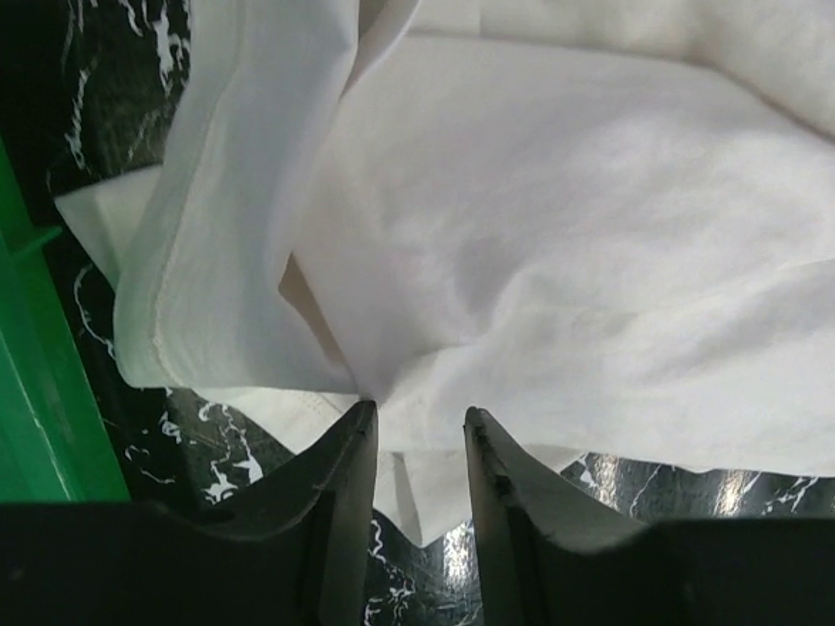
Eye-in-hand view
lateral correction for the green tray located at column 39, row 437:
left 9.6 cm
